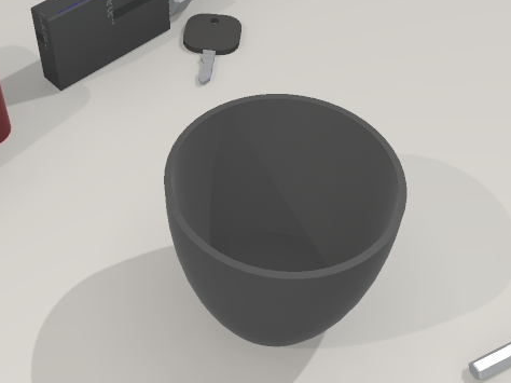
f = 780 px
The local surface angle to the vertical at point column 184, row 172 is 4°.
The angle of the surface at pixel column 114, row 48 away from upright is 0°.
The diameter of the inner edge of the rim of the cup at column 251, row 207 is 2.5 inches.
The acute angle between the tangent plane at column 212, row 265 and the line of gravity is 1°.
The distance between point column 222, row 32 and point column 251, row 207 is 4.3 inches.
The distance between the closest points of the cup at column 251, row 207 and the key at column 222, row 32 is 3.0 inches.
